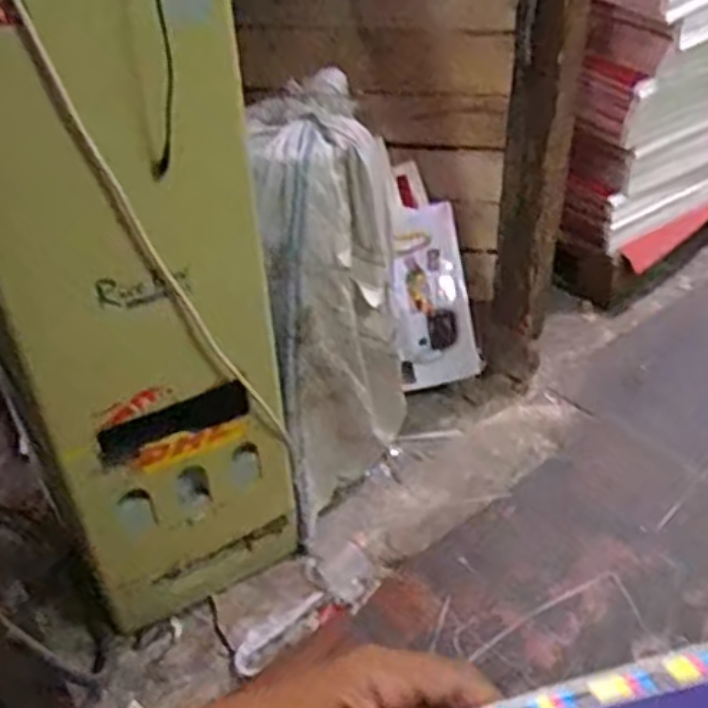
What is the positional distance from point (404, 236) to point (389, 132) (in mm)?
212

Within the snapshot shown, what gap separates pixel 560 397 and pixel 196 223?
0.813 metres

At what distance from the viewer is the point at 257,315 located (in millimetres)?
1025

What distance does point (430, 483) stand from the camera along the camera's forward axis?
1.320 meters

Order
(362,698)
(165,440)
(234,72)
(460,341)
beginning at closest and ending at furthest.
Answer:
(362,698) → (234,72) → (165,440) → (460,341)

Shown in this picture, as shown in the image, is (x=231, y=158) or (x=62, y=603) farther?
(x=62, y=603)

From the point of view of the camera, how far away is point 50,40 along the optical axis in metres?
0.750

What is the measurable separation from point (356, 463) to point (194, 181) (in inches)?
22.64

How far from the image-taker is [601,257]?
5.552ft

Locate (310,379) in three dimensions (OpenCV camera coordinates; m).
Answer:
(-0.055, 0.037, 1.143)

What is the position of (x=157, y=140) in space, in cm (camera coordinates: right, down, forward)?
(-17.8, -19.5, 81.8)

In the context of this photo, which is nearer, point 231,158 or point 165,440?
point 231,158

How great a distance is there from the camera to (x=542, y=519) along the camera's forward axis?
1.232m

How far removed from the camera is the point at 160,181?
2.780 feet

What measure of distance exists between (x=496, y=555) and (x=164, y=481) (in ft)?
1.560

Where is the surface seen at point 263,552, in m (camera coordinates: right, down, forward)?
(-0.127, 0.284, 1.194)

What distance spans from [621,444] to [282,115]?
74.5cm

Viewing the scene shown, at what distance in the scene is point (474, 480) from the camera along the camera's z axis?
130.9 centimetres

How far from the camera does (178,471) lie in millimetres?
1062

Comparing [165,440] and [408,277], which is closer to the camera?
[165,440]

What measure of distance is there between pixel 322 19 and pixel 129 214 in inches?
29.82

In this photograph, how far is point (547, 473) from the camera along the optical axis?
1.309 meters

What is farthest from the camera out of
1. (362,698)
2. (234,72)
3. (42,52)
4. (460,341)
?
(460,341)
